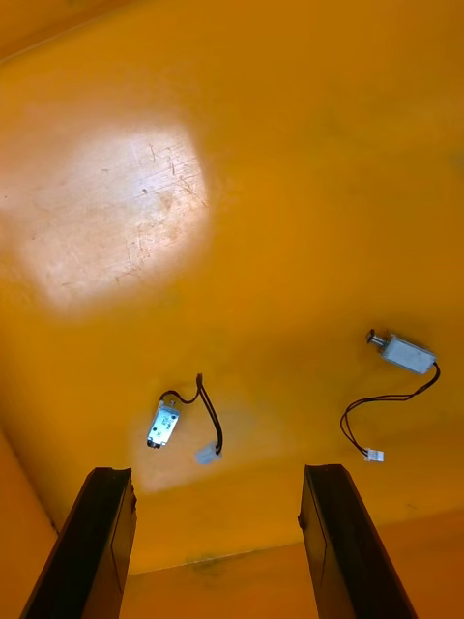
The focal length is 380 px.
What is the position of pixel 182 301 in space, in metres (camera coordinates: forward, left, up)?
(0.175, 0.019, -0.001)

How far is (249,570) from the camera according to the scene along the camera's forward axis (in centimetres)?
20.4

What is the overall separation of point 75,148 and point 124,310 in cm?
7.3

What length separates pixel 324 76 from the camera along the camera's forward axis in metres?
0.148

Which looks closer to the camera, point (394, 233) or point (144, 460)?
point (394, 233)

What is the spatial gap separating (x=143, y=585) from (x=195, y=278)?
180 mm

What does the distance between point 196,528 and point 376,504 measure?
3.84 inches

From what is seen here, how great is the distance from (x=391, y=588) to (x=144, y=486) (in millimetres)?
162

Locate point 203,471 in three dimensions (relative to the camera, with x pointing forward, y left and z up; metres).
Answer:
(0.198, 0.010, -0.090)

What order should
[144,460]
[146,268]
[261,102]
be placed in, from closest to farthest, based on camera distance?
1. [261,102]
2. [146,268]
3. [144,460]

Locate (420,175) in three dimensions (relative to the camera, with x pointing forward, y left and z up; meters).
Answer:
(0.154, -0.081, 0.051)

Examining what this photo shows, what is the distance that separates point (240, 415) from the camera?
188mm

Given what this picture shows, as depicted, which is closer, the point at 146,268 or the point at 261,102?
the point at 261,102

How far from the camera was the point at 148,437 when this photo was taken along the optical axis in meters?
0.182

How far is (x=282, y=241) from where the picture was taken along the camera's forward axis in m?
0.165

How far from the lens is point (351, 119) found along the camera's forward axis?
0.151 meters

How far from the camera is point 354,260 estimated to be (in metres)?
0.165

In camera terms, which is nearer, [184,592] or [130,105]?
[130,105]

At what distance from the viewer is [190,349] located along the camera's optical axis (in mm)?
181

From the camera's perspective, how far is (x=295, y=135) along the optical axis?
0.504 feet

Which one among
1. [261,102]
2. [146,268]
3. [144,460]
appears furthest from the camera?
[144,460]

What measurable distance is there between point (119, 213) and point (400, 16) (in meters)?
0.133

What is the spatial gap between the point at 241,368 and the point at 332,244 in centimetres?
7.0
